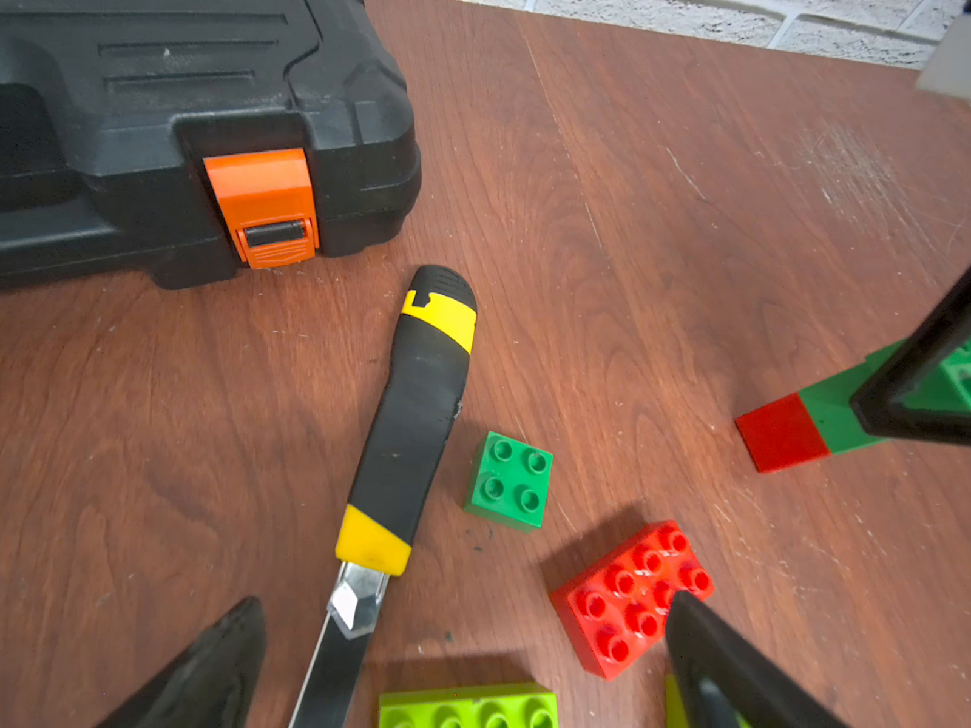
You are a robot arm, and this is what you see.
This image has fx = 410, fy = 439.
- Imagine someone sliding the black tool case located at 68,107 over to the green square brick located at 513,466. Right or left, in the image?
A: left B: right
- B
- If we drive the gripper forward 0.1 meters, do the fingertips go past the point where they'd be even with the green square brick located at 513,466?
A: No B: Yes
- B
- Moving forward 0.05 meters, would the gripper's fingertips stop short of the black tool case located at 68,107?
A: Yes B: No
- A
